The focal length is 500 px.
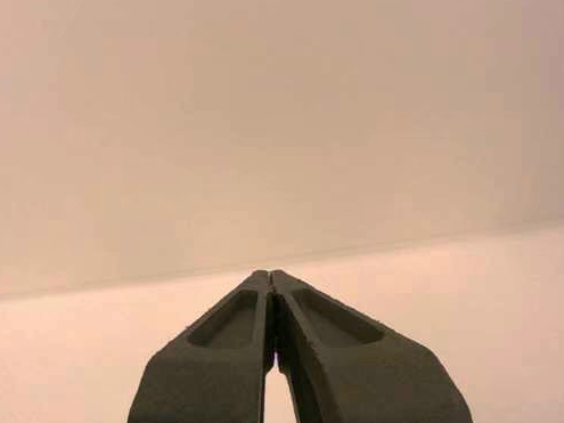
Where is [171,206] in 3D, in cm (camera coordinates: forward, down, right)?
(57.3, -0.5, -13.1)

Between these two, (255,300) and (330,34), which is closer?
(255,300)

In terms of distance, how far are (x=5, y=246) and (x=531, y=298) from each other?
64.0cm

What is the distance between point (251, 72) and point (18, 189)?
287 millimetres

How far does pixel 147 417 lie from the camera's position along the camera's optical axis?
6.8 cm

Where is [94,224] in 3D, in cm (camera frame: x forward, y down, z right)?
(56.6, 1.5, -22.3)

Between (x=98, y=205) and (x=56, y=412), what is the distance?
0.223 m

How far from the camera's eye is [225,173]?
56.5 centimetres

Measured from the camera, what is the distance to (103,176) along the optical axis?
0.537m

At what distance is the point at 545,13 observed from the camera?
55.3 cm

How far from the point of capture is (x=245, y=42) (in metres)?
0.491

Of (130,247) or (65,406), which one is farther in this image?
(130,247)

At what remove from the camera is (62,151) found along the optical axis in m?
0.512

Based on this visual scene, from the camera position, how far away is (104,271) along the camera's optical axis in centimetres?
60.4

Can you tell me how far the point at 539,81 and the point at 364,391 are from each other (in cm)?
62.0

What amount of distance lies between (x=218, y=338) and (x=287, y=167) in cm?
49.2

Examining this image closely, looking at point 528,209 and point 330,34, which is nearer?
point 330,34

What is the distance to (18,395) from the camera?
19.29 inches

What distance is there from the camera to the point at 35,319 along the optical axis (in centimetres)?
57.6

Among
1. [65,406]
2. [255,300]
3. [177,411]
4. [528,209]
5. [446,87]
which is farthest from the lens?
[528,209]

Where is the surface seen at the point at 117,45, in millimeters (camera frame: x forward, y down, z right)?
(467, -163, -161)

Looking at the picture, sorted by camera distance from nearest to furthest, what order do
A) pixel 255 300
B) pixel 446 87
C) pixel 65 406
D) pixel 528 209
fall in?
1. pixel 255 300
2. pixel 65 406
3. pixel 446 87
4. pixel 528 209

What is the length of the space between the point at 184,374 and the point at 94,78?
466mm
